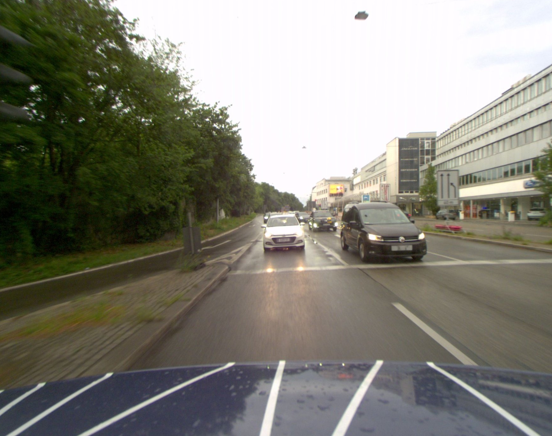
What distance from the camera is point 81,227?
12848mm

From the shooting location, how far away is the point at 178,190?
1667 centimetres

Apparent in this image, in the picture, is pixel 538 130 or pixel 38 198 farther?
pixel 538 130

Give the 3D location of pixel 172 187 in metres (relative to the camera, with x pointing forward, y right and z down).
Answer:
(16.75, -5.97, -1.76)

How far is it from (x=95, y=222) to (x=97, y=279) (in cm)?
775

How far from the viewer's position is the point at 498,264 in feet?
26.4

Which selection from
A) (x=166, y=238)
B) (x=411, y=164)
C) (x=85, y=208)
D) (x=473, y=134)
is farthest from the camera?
(x=411, y=164)

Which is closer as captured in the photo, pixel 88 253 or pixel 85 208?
pixel 85 208

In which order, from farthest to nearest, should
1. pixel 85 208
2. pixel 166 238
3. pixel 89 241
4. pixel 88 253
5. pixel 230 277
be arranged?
pixel 166 238, pixel 89 241, pixel 88 253, pixel 85 208, pixel 230 277

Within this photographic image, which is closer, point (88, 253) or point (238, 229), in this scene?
point (88, 253)

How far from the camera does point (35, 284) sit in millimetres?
8775

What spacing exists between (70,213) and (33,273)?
4.05 meters

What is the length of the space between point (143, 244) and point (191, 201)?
11.6 m

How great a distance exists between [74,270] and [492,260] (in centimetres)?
1372

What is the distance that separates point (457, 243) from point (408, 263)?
5.89 meters

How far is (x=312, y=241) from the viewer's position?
1532 centimetres

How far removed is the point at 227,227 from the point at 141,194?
17731 mm

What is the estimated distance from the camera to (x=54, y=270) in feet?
33.0

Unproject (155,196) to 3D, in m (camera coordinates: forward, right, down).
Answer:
(16.74, -6.89, -1.23)

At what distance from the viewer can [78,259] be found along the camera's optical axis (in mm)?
12145

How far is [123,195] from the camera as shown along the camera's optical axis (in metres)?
14.4

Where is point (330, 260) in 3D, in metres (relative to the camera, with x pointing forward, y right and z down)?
(9.43, 1.80, 1.41)

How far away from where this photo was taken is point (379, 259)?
831cm
